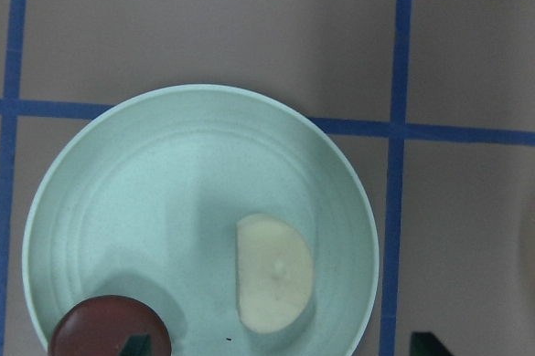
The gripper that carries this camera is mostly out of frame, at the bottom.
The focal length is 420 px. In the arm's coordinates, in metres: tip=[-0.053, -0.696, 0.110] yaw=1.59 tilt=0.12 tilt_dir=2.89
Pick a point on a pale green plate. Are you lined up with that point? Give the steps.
Pale green plate: at (139, 204)
Where the gripper would land: (264, 302)
Offset right in the picture: about -0.072 m
Offset up in the picture: about 0.052 m
Picture right, in the arm's axes = (cos(yaw), sin(yaw)) = (cos(1.59), sin(1.59)) = (-0.019, 1.000)
Picture up, in the arm's axes = (-sin(yaw), cos(yaw)) = (-1.000, -0.019)
Move = offset right * picture right + offset up * picture up = -0.072 * (-0.019, 1.000) + 0.052 * (-1.000, -0.019) = (-0.051, -0.073) m
New position = tip + move = (-0.053, -0.696) + (-0.051, -0.073) = (-0.104, -0.769) m
Distance to move = sqrt((-0.051)^2 + (-0.073)^2) = 0.089 m
Lined up (within 0.02 m)? 0.089 >= 0.02, so no
